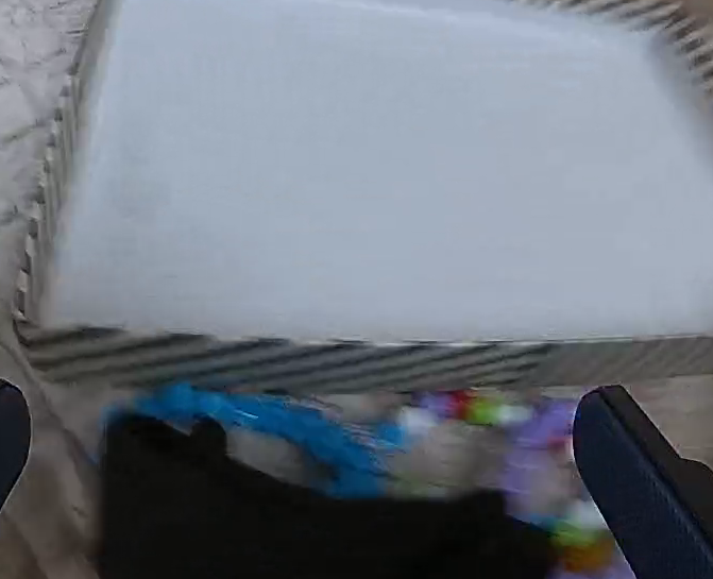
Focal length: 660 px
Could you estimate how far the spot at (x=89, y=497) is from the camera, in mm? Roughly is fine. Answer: 167 mm
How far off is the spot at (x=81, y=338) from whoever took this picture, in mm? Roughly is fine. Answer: 159 mm
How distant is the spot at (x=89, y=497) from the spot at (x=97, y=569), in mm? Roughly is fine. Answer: 23 mm
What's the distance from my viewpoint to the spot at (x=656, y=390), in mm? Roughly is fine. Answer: 231 mm
